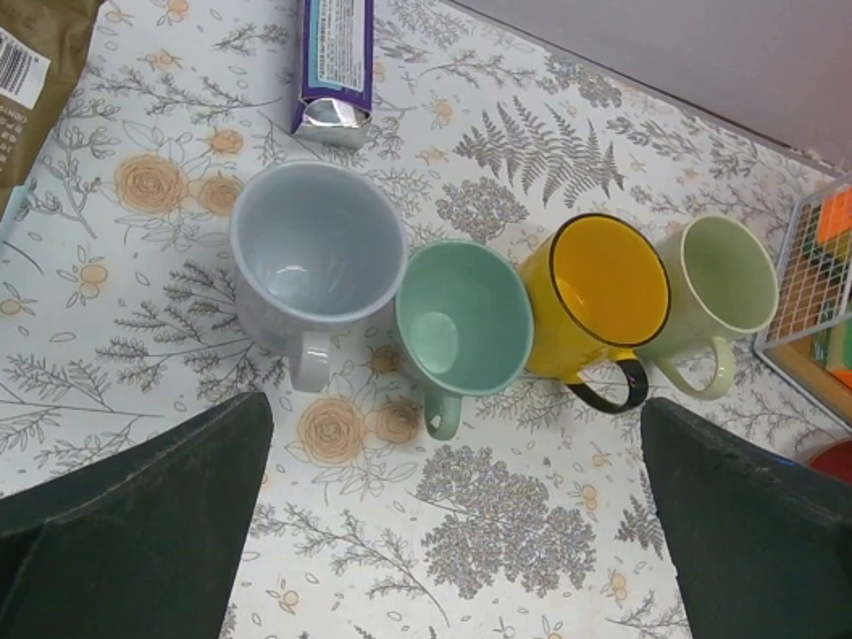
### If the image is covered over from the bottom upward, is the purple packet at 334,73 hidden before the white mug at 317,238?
no

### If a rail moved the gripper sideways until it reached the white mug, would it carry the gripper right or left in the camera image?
left

